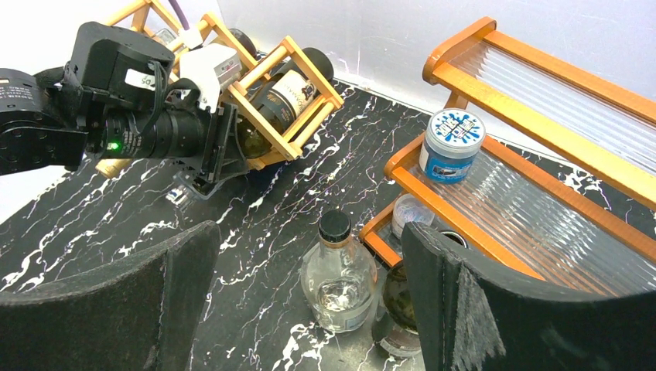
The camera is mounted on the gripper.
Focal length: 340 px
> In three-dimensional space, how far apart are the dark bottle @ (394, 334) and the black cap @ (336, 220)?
around 14.7 cm
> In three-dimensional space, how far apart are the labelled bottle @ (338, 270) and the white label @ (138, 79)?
around 25.3 cm
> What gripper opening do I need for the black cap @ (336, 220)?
around 2.7 cm
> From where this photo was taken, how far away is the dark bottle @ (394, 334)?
around 34.2 cm
